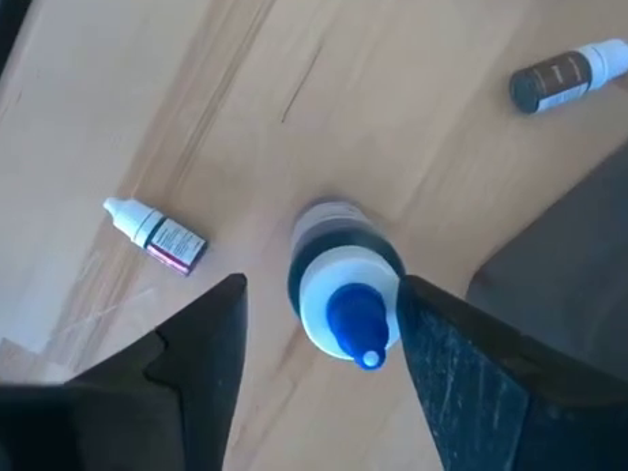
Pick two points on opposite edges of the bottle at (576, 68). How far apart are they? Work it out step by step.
Actual size ≈ 1.7 cm
Edge pixels: (570, 50), (585, 91)
Size in the image = √((585 − 570)² + (91 − 50)²) = 44 px
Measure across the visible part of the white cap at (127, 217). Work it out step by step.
Actual size ≈ 1.5 cm
Edge pixels: (120, 229), (139, 201)
Size in the image = √((139 − 120)² + (229 − 201)²) = 34 px
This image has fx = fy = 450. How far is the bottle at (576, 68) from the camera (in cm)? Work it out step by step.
Distance from the camera = focal length × actual size / size in the image = 450 × 1.7 / 44 = 17.4 cm
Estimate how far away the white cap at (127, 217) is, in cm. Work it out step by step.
Distance from the camera = focal length × actual size / size in the image = 450 × 1.5 / 34 = 19.9 cm
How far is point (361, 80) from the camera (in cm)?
19.0
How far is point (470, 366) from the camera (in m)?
0.070
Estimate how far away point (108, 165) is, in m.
0.202
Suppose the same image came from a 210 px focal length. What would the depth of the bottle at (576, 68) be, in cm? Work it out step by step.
Distance from the camera = focal length × actual size / size in the image = 210 × 1.7 / 44 = 8.1 cm
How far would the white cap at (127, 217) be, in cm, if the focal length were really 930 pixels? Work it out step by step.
Distance from the camera = focal length × actual size / size in the image = 930 × 1.5 / 34 = 41.0 cm
